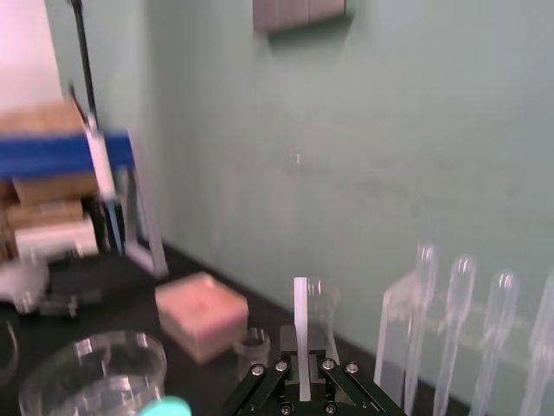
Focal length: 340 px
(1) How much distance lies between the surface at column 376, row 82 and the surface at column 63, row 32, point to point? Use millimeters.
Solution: 2190 millimeters.
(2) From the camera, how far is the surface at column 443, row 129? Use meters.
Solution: 0.584 meters.
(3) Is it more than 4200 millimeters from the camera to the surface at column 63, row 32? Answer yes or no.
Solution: No.
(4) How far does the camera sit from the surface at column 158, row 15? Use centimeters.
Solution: 117.3 centimeters.
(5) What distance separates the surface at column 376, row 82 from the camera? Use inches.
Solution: 25.8 inches.
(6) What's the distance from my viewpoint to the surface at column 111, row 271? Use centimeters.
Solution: 68.3 centimeters.
